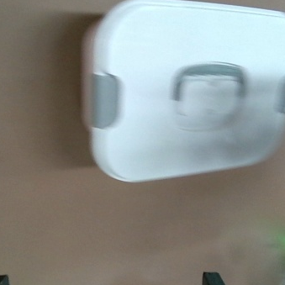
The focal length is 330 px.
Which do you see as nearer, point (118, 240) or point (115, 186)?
point (115, 186)

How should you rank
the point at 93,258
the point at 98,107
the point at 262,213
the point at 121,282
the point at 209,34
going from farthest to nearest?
the point at 262,213 → the point at 121,282 → the point at 93,258 → the point at 209,34 → the point at 98,107

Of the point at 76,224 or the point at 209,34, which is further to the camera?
the point at 76,224

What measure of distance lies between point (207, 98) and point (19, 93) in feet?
0.934

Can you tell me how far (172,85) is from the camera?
0.440 m

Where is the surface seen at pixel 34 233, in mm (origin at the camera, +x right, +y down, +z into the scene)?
(-200, 169, 588)

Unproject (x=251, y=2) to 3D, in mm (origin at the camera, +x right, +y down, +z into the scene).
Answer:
(205, -265, 635)

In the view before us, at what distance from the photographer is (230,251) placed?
0.870 metres

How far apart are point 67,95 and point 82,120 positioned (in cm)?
5.1

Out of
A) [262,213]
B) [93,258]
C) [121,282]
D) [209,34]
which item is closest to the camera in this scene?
[209,34]

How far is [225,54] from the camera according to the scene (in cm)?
46.5

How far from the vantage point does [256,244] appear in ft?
2.988

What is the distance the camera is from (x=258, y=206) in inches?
33.82

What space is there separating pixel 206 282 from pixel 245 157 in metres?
0.437

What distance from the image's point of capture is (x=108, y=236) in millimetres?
668

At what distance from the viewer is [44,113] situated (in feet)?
1.724

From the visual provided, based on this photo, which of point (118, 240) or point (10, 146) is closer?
point (10, 146)

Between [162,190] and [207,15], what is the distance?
1.228 ft

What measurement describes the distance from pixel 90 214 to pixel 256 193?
1.456 ft

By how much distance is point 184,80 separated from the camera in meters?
0.447

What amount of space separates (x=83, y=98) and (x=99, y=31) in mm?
184

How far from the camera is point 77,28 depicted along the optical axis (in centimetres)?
50.6

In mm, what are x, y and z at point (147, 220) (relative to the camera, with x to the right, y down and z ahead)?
(10, 170, 702)
